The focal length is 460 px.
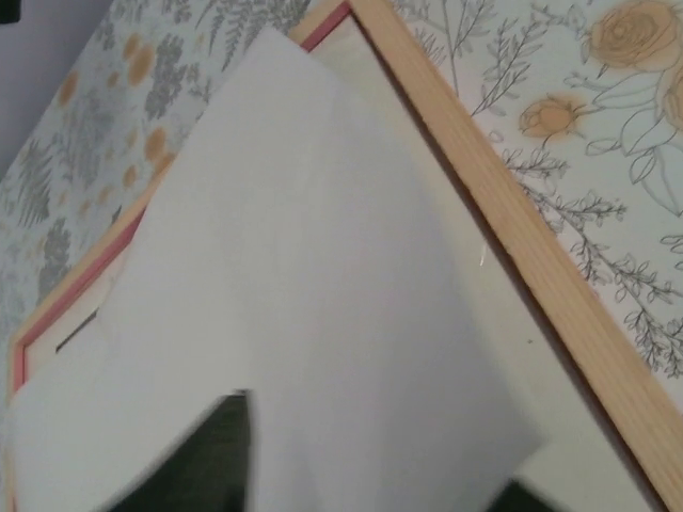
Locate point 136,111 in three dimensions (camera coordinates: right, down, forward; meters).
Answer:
(-0.185, -0.130, 0.404)

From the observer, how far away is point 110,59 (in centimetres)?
46.7

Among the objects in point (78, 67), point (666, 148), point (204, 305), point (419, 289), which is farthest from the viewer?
point (78, 67)

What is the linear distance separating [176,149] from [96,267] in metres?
0.12

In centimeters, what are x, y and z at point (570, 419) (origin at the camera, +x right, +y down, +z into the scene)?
(7.7, 5.5, 15.9)

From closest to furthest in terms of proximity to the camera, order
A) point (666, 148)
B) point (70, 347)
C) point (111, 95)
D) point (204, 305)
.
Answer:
1. point (666, 148)
2. point (204, 305)
3. point (70, 347)
4. point (111, 95)

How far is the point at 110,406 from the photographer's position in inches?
12.79

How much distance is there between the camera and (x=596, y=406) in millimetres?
155

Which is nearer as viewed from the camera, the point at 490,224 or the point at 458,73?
the point at 490,224

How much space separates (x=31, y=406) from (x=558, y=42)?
0.47 meters

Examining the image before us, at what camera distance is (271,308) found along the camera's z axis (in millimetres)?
245

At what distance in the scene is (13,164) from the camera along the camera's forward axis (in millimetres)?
591

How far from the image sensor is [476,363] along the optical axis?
0.18 m

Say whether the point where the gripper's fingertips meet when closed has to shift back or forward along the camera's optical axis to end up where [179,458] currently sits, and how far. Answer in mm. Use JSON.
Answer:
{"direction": "back", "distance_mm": 31}

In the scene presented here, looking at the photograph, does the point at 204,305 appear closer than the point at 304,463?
No

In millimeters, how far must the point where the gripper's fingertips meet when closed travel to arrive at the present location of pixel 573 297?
99

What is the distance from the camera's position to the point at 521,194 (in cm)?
16.9

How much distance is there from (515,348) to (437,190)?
0.246 feet

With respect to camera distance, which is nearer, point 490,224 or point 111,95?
point 490,224

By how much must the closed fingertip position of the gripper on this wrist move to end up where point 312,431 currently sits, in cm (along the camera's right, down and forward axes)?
(-1.1, 4.8, 11.9)

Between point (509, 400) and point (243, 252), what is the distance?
0.16 meters

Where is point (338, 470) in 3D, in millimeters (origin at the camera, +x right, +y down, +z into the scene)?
(-1, 95, 204)

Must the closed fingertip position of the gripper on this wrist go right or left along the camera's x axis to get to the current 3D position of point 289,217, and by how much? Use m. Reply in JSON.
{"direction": "left", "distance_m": 0.026}

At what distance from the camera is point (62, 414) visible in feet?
1.20

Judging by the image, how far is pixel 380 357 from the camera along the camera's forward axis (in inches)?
8.11

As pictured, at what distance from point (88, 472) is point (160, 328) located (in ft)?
0.42

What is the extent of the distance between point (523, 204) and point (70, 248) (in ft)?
1.35
